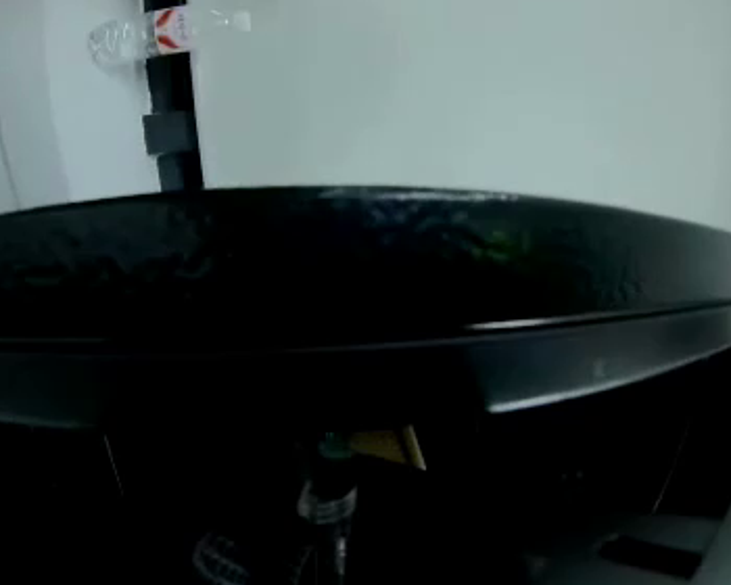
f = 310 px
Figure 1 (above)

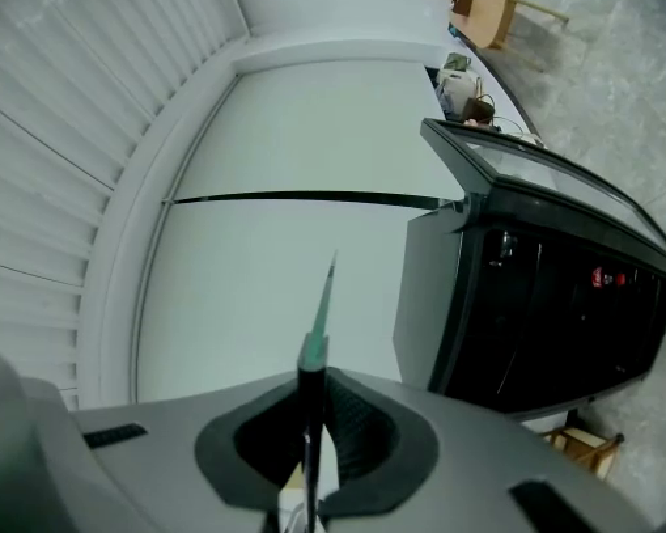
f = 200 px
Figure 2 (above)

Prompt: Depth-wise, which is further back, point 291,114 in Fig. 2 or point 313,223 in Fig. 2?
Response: point 291,114 in Fig. 2

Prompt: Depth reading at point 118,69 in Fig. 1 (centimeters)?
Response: 36.1 centimeters

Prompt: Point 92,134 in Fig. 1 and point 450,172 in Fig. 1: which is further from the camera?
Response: point 450,172 in Fig. 1

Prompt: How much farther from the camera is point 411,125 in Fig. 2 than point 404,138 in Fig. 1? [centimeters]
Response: 59.0 centimeters

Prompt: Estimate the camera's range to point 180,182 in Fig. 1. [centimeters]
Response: 57.8 centimeters

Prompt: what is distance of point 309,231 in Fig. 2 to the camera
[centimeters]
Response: 103.4 centimeters

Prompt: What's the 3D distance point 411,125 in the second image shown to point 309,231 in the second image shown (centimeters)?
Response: 103.5 centimeters

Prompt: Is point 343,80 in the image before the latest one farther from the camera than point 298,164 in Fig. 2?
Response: no

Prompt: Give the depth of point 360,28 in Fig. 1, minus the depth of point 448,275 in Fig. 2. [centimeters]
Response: 17.6 centimeters

